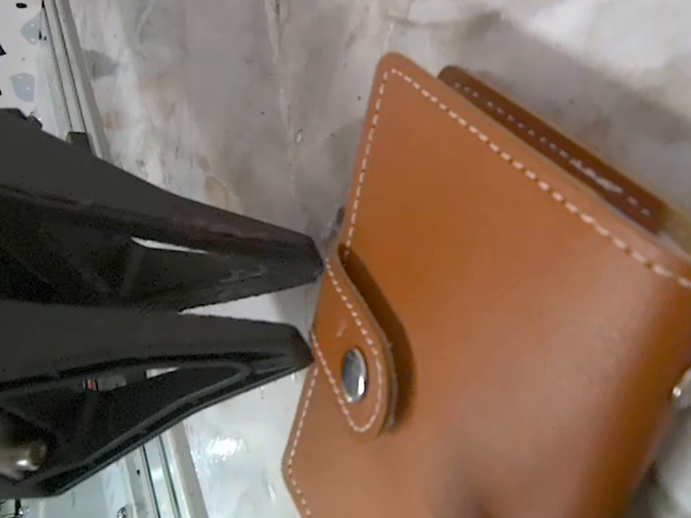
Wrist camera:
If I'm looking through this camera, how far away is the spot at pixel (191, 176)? Looking through the camera, the spot at pixel (191, 176) is about 28 centimetres away.
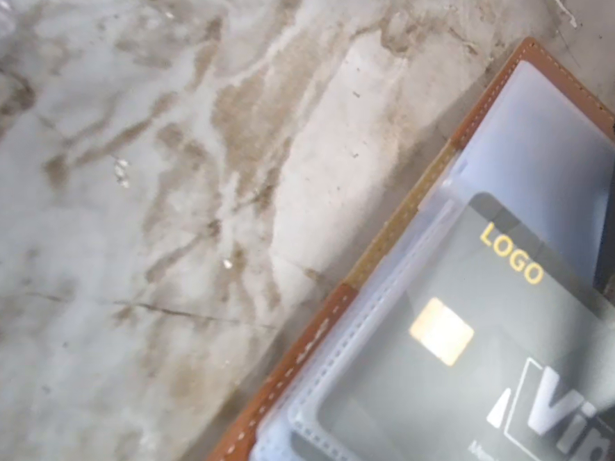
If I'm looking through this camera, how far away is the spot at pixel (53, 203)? Looking through the camera, the spot at pixel (53, 203) is about 11 centimetres away.
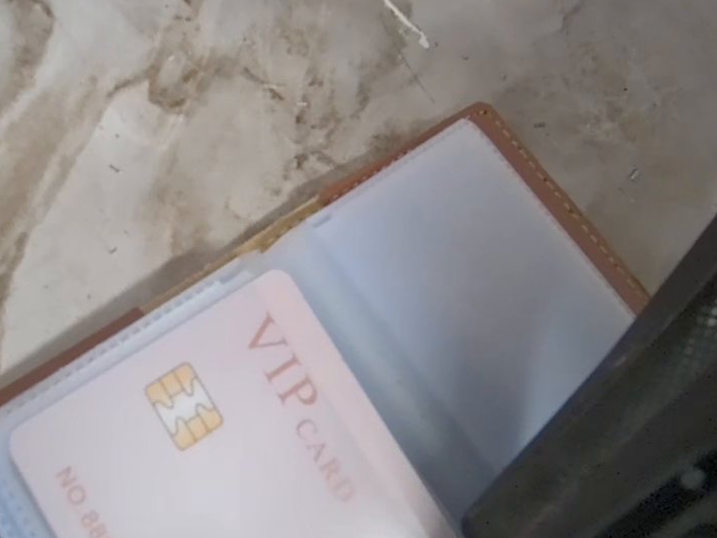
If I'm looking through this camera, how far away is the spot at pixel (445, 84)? Looking through the camera, the spot at pixel (445, 84) is about 18 centimetres away.
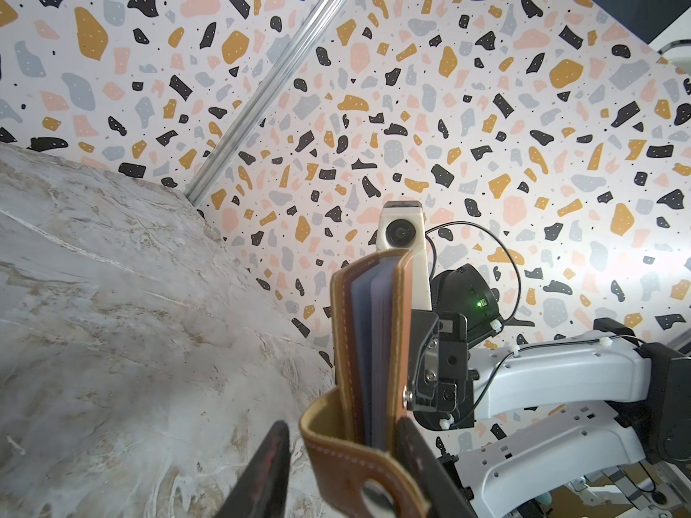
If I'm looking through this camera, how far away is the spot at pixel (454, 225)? Looking through the camera, the spot at pixel (454, 225) is about 70 centimetres away.
